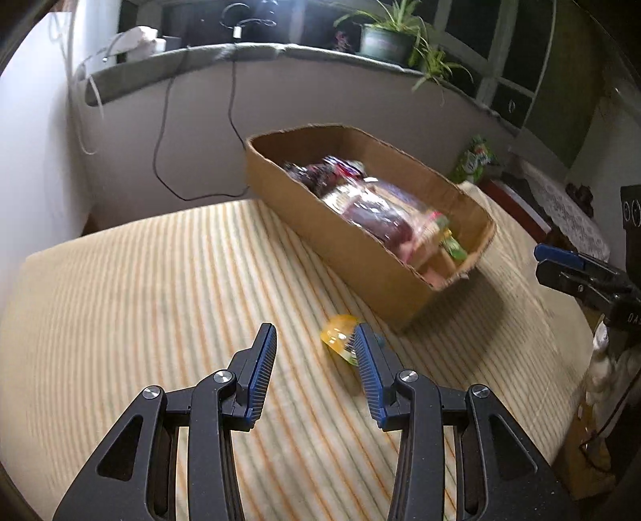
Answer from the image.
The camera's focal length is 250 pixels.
how far the spot at [154, 167] from the spot at [143, 108]
[m] Format: JSON
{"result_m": 0.141}
Compared with the spot at [199, 78], is the spot at [448, 119] closer to the camera? Format: JSON
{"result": false}
Can you tell how far the spot at [460, 182] is from the camera, in m? Format: JSON
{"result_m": 0.786}
Relative to the spot at [143, 108], how far back does the spot at [154, 167] sit, in m? Format: JSON
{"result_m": 0.099}
how far away is the spot at [175, 132] from the spot at [460, 182]
[m] Format: JSON
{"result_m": 0.928}
At what distance from the camera does the spot at [400, 153] appear, in m? Format: JSON
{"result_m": 0.284}
Tell me the distance between the spot at [448, 119] and the spot at [199, 78]. [m] Format: JSON
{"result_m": 0.716}
